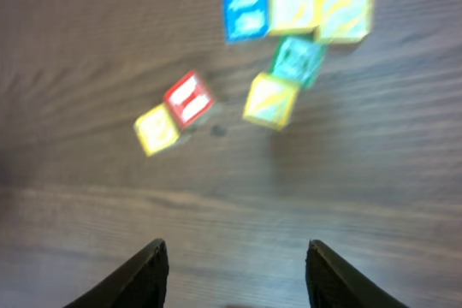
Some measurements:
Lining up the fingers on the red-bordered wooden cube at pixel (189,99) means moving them thirty-five millimetres to the left and twenty-two millimetres up.
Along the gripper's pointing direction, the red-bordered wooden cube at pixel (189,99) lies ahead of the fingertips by one hundred thirty millimetres.
